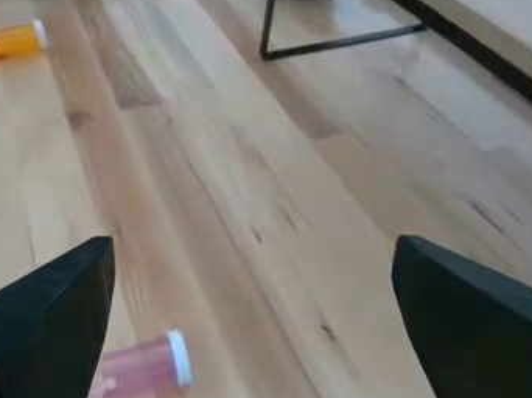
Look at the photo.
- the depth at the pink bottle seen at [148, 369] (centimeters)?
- The image puts the pink bottle seen at [148, 369] at a depth of 25.7 centimeters.
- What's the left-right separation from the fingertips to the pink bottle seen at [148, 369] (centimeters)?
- Measured left/right from the fingertips, the pink bottle seen at [148, 369] sits 4.2 centimeters to the left.
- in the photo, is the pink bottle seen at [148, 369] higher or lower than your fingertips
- The pink bottle seen at [148, 369] is lower in the photo.
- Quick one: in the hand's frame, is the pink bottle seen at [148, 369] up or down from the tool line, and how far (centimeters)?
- The TCP, moving up or down in the tool frame to center on the pink bottle seen at [148, 369], needs to go 12.9 centimeters down.
